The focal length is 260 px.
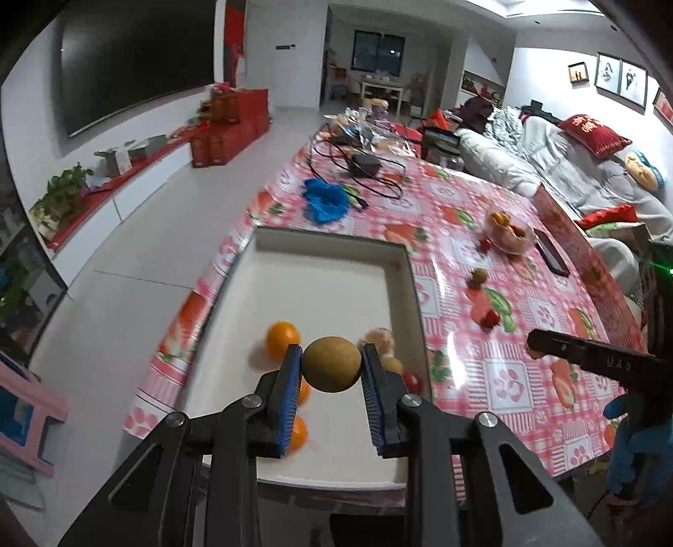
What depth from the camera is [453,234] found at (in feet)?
1.418

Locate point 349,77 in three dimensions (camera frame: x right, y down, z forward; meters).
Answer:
(0.433, -4.653, 4.336)

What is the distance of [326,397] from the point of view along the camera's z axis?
0.224m

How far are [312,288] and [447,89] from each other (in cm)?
539.8

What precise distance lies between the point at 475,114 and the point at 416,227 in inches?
106.52

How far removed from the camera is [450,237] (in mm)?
425

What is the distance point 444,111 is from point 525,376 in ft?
9.950

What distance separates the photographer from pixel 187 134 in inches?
66.33

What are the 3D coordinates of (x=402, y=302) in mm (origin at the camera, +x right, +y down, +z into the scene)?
(88, 18, 308)

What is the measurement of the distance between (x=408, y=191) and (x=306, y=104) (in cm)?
440.6

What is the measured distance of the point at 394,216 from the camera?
449mm

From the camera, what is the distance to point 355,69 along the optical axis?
4406 mm

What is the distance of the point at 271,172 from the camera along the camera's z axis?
1.787m

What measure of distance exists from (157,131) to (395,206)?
221.6 centimetres

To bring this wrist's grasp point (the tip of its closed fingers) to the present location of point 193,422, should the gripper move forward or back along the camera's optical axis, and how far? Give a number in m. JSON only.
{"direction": "back", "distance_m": 0.062}

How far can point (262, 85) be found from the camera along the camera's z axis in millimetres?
3315

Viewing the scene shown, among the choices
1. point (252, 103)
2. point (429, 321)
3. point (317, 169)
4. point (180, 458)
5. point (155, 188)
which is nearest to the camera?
point (180, 458)

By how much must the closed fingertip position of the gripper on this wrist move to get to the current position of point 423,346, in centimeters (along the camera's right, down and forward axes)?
(9.0, 2.2, 10.4)

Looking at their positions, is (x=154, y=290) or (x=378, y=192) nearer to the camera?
(x=378, y=192)

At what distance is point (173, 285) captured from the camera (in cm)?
99.4

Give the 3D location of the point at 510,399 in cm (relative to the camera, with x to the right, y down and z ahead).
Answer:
(20.9, 13.0, 22.6)

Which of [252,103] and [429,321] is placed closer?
[429,321]

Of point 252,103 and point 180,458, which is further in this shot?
point 252,103

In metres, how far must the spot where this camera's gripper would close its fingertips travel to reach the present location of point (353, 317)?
0.161

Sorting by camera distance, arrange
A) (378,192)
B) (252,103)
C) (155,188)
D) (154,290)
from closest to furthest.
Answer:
(378,192), (154,290), (155,188), (252,103)

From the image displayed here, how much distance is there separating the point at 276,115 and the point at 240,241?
4057 millimetres

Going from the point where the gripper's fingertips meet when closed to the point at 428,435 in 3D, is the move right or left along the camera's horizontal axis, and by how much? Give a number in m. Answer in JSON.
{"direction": "right", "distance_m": 0.028}
